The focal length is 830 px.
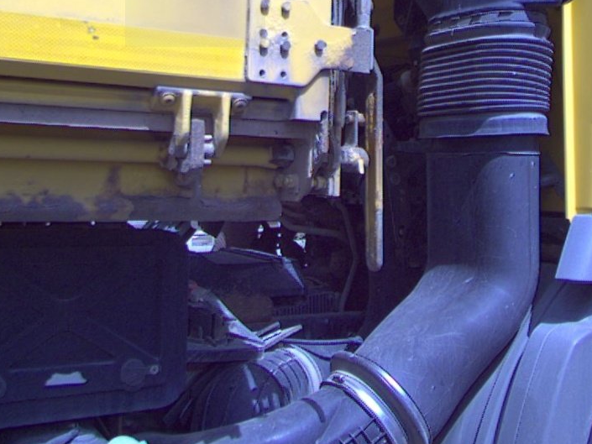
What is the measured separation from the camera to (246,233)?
332 cm

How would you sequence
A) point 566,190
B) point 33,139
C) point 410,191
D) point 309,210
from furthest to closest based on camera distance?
point 309,210
point 410,191
point 566,190
point 33,139

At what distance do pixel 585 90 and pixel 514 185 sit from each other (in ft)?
0.75

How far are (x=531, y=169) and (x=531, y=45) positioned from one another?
26 cm

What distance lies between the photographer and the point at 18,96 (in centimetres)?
103

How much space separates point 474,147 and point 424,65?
0.19 metres

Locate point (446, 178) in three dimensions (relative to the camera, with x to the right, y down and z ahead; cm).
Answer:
(31, -9, 168)

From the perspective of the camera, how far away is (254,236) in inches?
130

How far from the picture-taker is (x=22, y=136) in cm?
125

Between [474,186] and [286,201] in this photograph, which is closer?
[474,186]

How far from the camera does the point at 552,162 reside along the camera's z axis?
1.72 m

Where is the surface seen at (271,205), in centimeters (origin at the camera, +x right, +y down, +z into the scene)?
(-8, -6, 285)

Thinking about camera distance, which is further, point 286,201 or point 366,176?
point 286,201

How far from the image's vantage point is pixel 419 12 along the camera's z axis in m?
1.78

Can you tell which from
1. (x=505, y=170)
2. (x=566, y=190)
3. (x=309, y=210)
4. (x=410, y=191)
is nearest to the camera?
(x=505, y=170)

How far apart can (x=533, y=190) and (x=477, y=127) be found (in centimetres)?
25

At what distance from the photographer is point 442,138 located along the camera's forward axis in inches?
67.8

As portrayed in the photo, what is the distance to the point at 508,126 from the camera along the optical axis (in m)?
1.68

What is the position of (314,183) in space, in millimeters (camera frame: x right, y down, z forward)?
(62, -124, 2696)

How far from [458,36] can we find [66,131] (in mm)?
799

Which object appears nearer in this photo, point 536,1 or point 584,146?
point 536,1

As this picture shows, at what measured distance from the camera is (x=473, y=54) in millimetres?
1684

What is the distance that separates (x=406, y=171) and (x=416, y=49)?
0.93 ft
